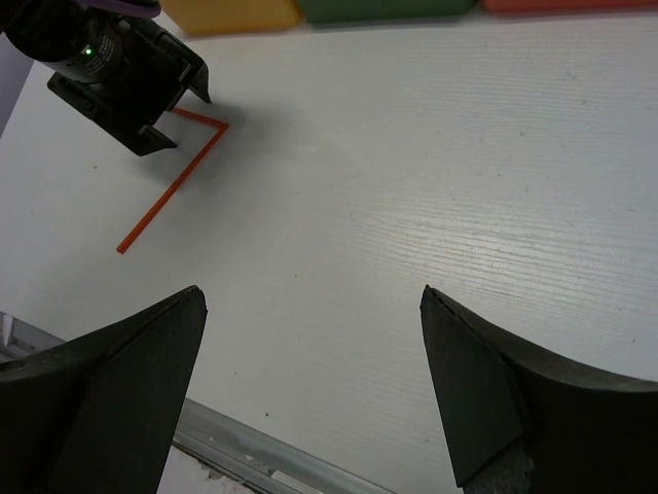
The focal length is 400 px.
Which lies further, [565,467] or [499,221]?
[499,221]

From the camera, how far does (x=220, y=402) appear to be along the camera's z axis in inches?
13.94

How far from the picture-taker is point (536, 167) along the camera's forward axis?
11.90 inches

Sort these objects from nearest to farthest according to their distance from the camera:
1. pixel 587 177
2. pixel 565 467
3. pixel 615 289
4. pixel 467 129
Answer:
pixel 565 467 < pixel 615 289 < pixel 587 177 < pixel 467 129

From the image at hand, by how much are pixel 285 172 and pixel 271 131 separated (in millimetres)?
54

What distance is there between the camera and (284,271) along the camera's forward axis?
1.193 feet

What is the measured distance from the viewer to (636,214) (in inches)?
10.58

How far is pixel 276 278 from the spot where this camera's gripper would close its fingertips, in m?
0.22

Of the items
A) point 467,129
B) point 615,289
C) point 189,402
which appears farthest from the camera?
point 189,402

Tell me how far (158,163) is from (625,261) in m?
0.46

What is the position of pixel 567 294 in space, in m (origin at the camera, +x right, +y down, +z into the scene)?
(0.162, 0.028, 0.272)

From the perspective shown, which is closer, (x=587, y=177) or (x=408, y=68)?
(x=587, y=177)

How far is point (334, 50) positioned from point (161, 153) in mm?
229

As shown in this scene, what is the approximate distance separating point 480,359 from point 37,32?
328 millimetres

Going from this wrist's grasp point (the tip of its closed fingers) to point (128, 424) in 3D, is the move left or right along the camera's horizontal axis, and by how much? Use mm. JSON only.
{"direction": "left", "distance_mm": 40}

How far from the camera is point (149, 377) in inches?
4.07

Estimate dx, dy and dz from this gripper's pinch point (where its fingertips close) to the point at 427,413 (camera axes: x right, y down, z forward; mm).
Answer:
(76, 98, 138)

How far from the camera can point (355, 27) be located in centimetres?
40.7

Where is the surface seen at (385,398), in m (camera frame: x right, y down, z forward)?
(0.042, 0.109, 0.301)

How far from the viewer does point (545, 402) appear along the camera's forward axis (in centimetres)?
6.5

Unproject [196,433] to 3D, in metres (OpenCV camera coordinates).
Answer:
(-0.119, 0.162, 0.360)

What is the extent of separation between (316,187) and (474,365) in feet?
0.97

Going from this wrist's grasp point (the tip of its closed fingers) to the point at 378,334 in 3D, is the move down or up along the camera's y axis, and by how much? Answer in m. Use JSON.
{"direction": "down", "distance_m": 0.047}

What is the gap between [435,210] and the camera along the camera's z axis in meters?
0.32

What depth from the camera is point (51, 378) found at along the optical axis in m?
0.07

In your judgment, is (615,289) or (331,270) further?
(331,270)
